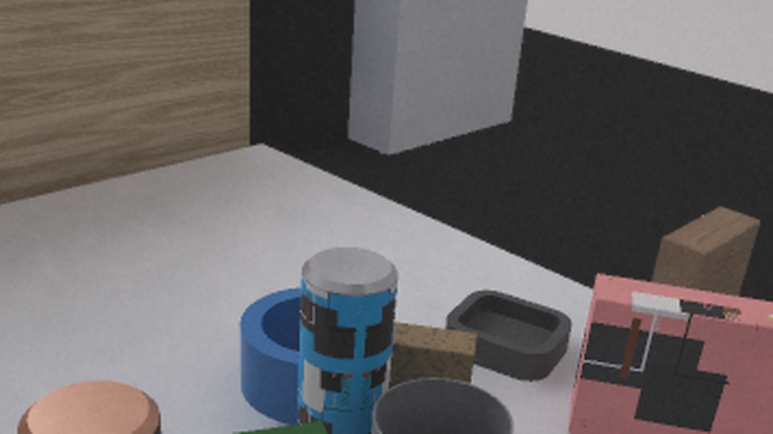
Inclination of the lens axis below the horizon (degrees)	24
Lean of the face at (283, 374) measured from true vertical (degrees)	0
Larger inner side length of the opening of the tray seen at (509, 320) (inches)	2.7
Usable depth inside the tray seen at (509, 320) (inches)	0.6
